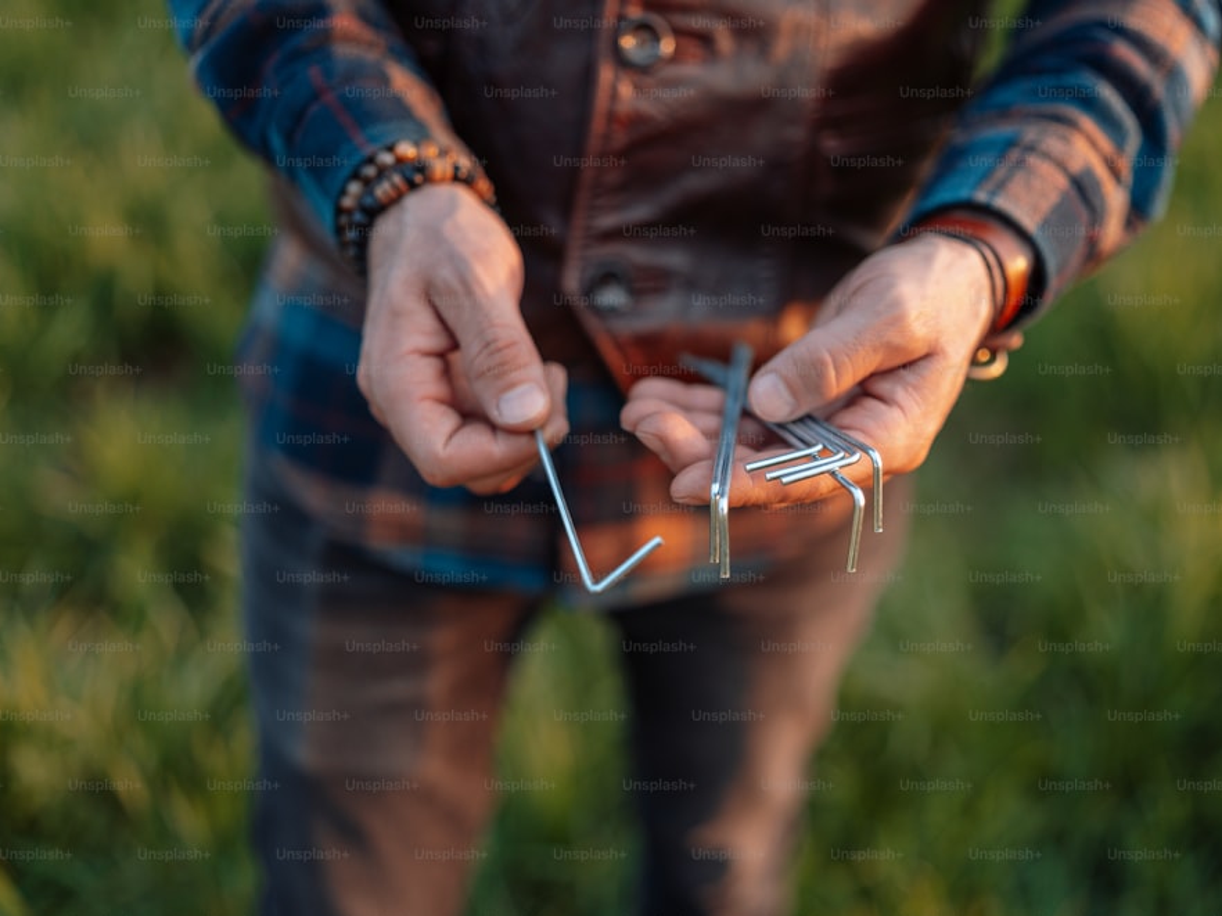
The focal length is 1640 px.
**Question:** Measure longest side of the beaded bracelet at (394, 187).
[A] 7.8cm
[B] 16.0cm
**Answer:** A

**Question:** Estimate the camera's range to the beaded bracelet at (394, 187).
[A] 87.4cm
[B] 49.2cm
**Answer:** A

